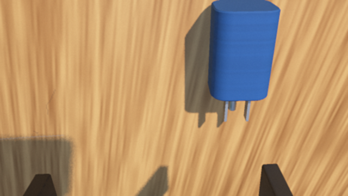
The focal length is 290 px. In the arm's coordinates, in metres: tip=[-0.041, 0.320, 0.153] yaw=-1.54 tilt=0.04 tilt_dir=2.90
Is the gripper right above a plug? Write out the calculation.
Plug: pixel (241, 51)
Spot straight below the gripper: (163, 96)
Offset right in the image: about 0.042 m
Offset up in the image: about 0.041 m
Image right, in the arm's axes = (cos(yaw), sin(yaw)) = (cos(-1.54), sin(-1.54)) = (0.031, -1.000)
Image up, in the arm's axes = (-sin(yaw), cos(yaw)) = (1.000, 0.031)
Move = offset right * image right + offset up * image up = 0.042 * (0.031, -1.000) + 0.041 * (1.000, 0.031) = (0.042, -0.041) m
Goal = tip + move = (-0.041, 0.320) + (0.042, -0.041) = (0.001, 0.279) m
Distance to move = sqrt(0.042^2 + (-0.041)^2) = 0.059 m
Lined up (within 0.02 m)? 0.059 >= 0.02, so no
